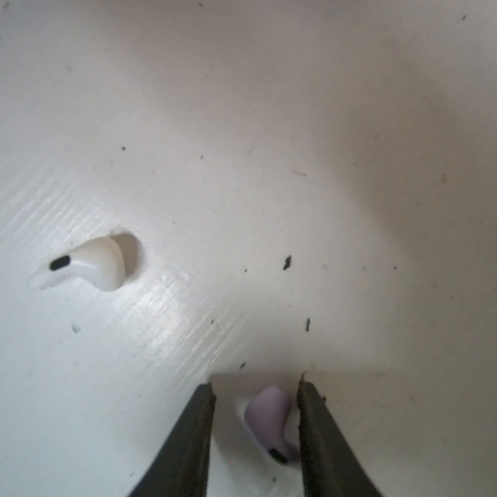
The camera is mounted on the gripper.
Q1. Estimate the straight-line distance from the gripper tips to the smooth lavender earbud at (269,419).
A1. approximately 0.8 centimeters

